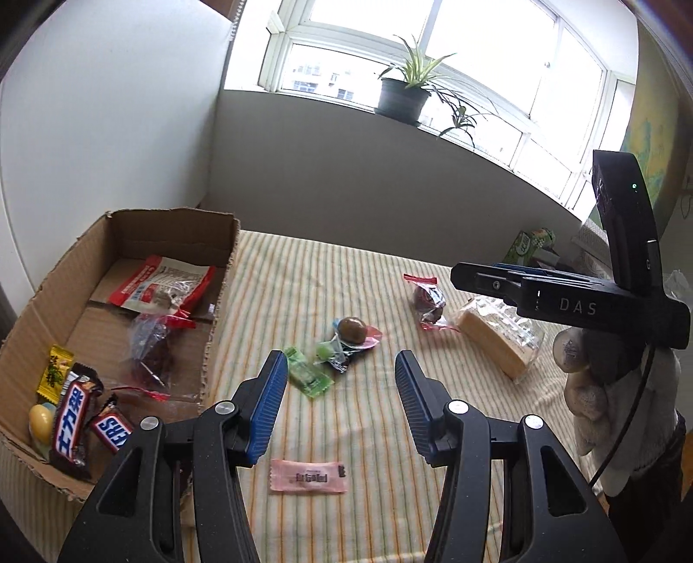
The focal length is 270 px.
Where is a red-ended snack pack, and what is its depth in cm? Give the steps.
Position in the image: (427, 299)
Edges: (415, 309), (444, 297)
Size in the image = √((444 − 415)² + (309 − 297)²) = 31 px
True size ≈ 3.6 cm
Depth = focal length × true size / size in the image = 270 × 3.6 / 31 = 31.4 cm
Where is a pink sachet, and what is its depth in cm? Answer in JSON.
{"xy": [287, 476], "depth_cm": 13.5}
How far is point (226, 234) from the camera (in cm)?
24.9
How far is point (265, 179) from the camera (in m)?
0.68
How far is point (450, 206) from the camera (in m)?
0.78
